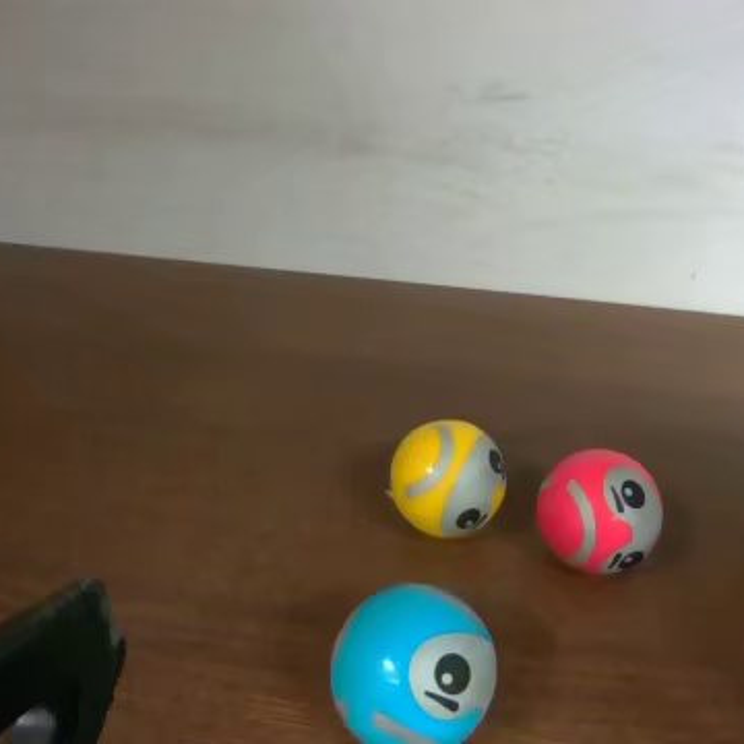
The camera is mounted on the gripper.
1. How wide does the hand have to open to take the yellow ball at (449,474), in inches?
2.2 in.
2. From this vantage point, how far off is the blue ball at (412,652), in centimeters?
22.1 cm.
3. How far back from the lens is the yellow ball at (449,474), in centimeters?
32.1 cm.
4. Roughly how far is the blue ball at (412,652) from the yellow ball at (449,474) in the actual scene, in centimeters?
11.0 cm.
